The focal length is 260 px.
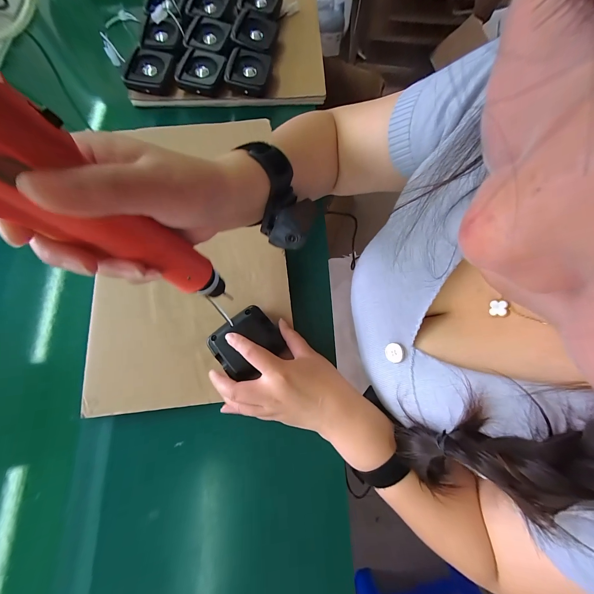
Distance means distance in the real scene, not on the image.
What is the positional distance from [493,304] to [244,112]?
0.455 meters

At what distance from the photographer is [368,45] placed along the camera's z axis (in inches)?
48.16

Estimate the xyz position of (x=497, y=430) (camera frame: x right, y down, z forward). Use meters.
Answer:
(0.140, 0.093, 0.180)

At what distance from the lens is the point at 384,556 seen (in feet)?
2.843

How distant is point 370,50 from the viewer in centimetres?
123.8

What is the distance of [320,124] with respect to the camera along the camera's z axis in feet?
0.964

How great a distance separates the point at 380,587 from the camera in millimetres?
767

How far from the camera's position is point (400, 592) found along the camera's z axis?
755 mm

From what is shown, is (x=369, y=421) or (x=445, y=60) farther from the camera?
(x=445, y=60)

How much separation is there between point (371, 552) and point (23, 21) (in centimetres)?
146.4

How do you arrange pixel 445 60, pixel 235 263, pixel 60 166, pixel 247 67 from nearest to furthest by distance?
pixel 60 166, pixel 235 263, pixel 247 67, pixel 445 60

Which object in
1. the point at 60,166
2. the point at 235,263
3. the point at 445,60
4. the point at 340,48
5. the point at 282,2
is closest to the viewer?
the point at 60,166

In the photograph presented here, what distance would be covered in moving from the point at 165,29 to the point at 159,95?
121mm

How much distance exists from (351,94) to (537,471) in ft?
3.081

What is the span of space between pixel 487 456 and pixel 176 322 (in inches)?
11.99

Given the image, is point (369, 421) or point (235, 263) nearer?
point (369, 421)

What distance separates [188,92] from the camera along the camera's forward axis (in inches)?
15.77

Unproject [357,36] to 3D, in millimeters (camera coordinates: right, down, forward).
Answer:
(276, -1188, 1176)

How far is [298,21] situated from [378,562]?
144.3 cm

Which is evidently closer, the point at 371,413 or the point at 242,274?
the point at 371,413

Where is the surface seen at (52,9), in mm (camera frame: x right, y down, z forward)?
(-699, -823, 738)

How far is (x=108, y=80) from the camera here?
0.959 m

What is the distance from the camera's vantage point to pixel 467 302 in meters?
0.214
